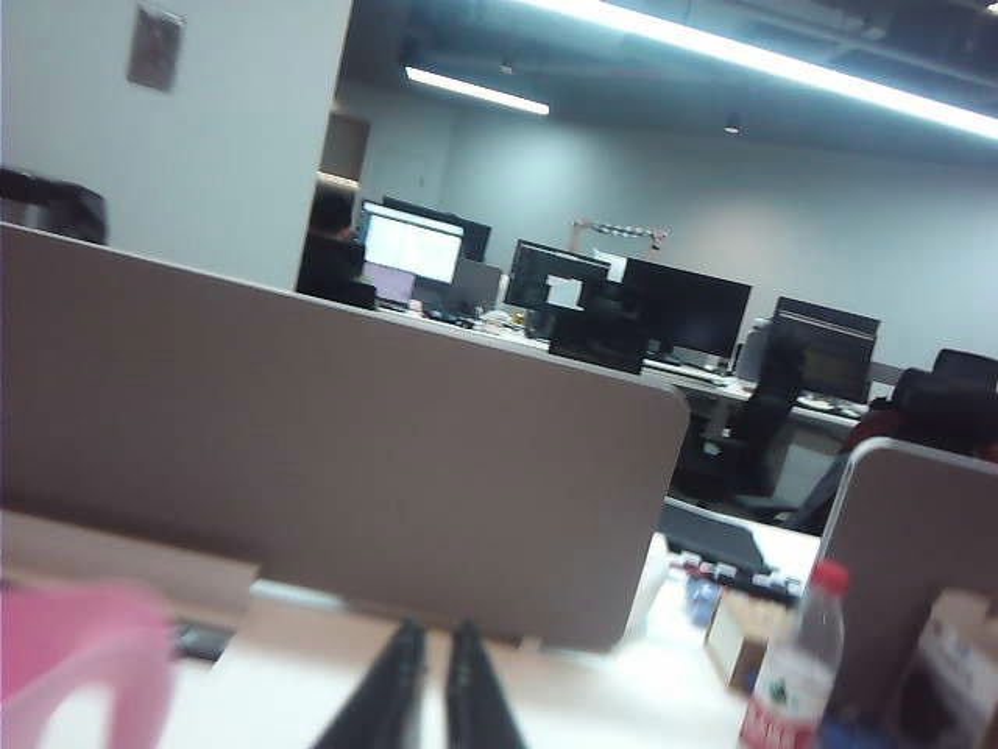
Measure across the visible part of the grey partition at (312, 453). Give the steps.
Real size ≈ 32.3 cm
Edge pixels: (282, 579), (347, 309)
Apparent size = √((347 - 282)² + (579 - 309)²) = 278 px
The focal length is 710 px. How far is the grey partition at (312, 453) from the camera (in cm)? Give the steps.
Distance from the camera = focal length · real size / apparent size = 710 · 32.3 / 278 = 82.5 cm
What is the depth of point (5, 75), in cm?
175.3
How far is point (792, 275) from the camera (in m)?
5.269
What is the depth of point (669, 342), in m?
3.711
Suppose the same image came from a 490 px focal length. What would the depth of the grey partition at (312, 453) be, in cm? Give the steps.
Distance from the camera = focal length · real size / apparent size = 490 · 32.3 / 278 = 56.9 cm
